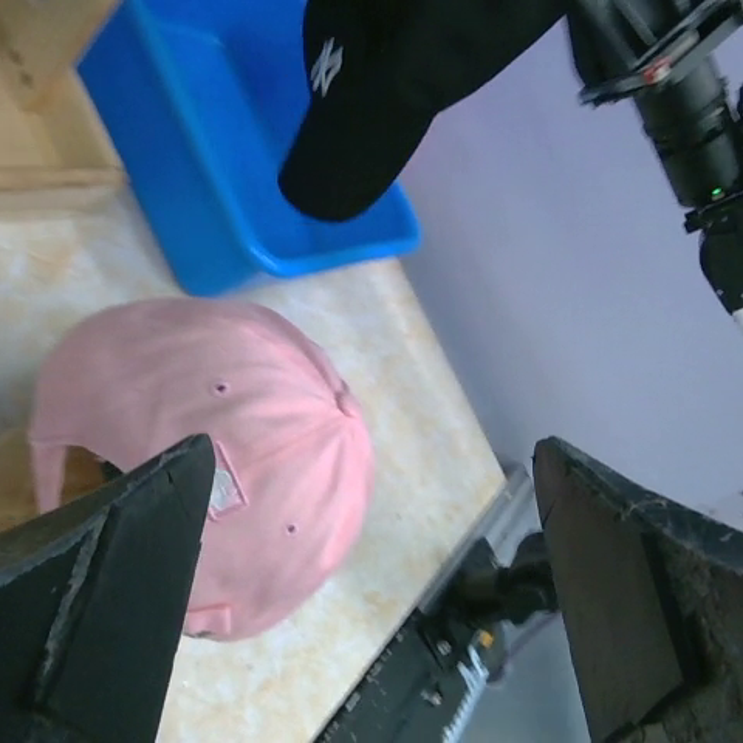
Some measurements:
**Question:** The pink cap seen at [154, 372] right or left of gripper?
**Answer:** left

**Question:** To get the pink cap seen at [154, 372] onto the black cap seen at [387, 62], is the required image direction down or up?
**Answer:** up

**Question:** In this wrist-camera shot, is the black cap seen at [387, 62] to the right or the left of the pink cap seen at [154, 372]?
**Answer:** right

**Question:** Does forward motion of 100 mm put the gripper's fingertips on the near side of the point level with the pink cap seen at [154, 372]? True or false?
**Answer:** False.

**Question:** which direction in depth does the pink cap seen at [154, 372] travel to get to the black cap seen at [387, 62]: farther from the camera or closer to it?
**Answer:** farther

